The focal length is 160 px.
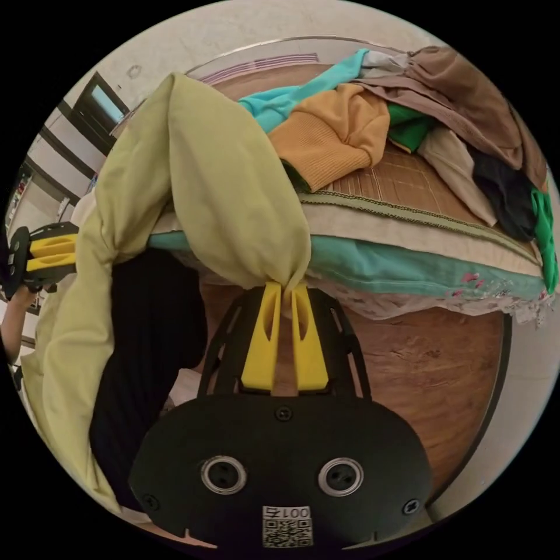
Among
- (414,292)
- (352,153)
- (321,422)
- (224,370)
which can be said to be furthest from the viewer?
(414,292)

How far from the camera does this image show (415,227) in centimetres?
12.0

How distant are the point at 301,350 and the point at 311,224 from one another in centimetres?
10.2

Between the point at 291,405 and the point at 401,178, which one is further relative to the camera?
the point at 401,178

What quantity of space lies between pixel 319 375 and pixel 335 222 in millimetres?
116

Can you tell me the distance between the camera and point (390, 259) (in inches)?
5.32

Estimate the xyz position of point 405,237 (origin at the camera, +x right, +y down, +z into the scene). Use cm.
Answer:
(11.3, -4.3, 12.2)

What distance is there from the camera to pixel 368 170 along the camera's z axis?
0.439ft

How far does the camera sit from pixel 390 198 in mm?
125

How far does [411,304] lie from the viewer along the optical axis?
19.6 cm

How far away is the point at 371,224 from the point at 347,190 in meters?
0.038

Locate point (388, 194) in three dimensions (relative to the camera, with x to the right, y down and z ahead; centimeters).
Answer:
(10.4, -8.7, 12.6)

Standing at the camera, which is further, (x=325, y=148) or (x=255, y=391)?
(x=325, y=148)

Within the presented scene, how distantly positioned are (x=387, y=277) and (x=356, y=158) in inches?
4.61

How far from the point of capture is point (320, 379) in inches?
2.35

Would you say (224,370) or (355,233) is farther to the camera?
(355,233)

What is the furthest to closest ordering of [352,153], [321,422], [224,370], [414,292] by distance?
[414,292]
[352,153]
[224,370]
[321,422]

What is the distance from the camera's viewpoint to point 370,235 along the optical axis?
4.98 inches

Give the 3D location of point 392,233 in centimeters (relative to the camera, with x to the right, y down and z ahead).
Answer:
(10.0, -4.6, 12.4)

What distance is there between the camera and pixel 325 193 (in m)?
0.128

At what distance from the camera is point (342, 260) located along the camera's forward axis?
0.453 ft

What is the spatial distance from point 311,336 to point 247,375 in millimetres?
35

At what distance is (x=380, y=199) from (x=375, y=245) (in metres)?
0.045
